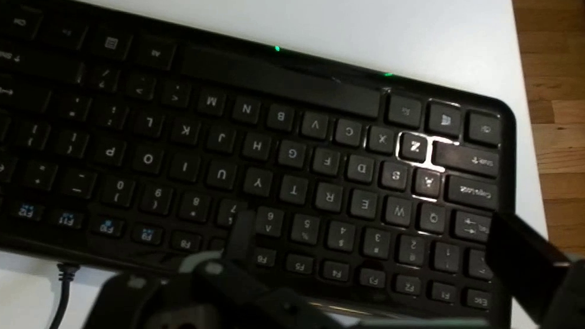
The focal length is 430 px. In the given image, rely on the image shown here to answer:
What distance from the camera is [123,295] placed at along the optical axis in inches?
3.96

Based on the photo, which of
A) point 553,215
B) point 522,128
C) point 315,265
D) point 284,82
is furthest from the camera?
point 553,215

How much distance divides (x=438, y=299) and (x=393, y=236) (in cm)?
3.8

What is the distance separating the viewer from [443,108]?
0.816 feet

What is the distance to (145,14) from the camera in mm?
257

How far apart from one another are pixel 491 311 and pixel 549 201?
0.964m

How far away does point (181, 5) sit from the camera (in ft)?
0.858

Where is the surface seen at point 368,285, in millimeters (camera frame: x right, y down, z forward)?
(38, 61, 214)

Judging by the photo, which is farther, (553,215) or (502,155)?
(553,215)

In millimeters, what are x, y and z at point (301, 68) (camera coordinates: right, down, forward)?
(5, -55, 249)

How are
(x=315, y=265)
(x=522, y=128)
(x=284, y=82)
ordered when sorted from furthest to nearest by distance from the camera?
(x=522, y=128), (x=284, y=82), (x=315, y=265)

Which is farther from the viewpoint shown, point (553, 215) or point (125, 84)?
point (553, 215)

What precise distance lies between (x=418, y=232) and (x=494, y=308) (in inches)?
2.10

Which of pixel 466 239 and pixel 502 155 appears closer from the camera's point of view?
pixel 466 239

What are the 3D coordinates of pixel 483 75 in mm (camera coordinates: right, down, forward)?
(120, -55, 275)

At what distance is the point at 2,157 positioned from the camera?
0.686ft

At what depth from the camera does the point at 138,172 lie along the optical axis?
0.218m

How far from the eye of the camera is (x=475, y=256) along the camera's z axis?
22.5 cm

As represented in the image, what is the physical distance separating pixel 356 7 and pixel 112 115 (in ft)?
0.527

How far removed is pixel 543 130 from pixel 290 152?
3.441 ft

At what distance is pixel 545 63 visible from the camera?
1115 mm

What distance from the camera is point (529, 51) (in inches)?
44.02

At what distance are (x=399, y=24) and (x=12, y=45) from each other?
8.67 inches
